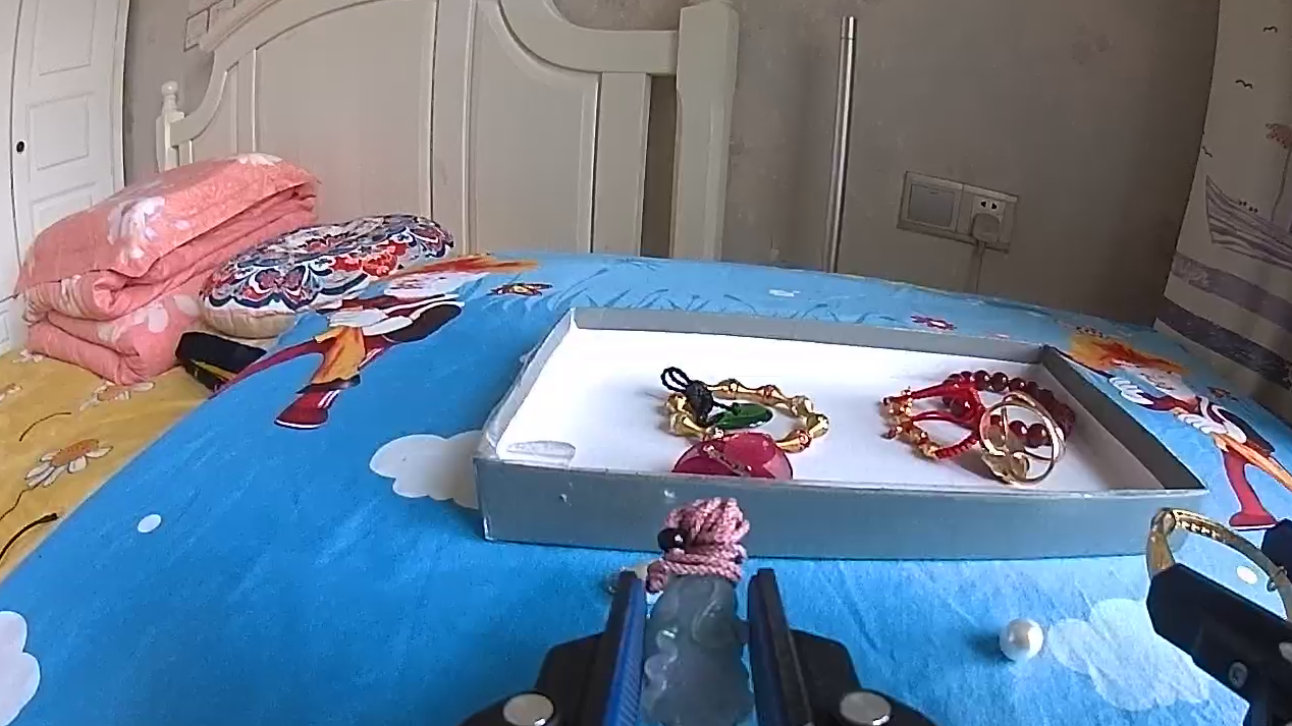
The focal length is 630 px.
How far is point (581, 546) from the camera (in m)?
0.21
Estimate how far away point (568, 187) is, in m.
0.92
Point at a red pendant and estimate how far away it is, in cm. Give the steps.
Position in the image: (737, 454)
Edges: (687, 451), (786, 456)
Apparent size = sqrt((786 - 687)**2 + (456 - 451)**2) = 99 px
Actual size ~ 3.6 cm
Distance = focal length * actual size / apparent size = 630 * 3.6 / 99 = 22.9 cm
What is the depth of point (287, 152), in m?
1.01
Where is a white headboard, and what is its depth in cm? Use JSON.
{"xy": [420, 68], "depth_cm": 87.8}
